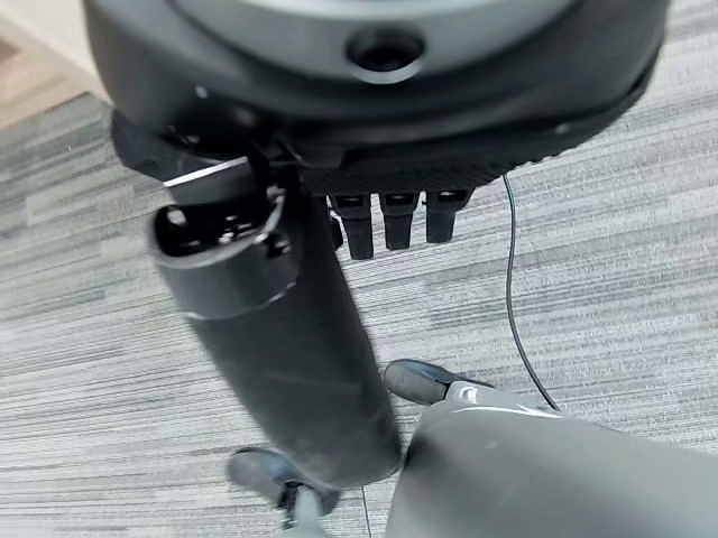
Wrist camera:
Depth reading at the surface at (669, 511), in inches?
Answer:
3.3 inches.
is the surface at (49, 377) behind the surface at (246, 435) depth-wise
Answer yes or no.
Answer:
Yes.
Depth check: which is nearer the camera, the surface at (21, 466) or the surface at (562, 387)?
Answer:
The surface at (562, 387).
Give me the range from the camera to the surface at (242, 333). (in inches)
Answer:
2.4 inches.
Let me know the depth of the surface at (506, 296). (in inches)
Answer:
22.0 inches.
How far apart are the surface at (21, 466) and the surface at (242, 333) in real space, point to point, in inches?
Answer:
43.1 inches.
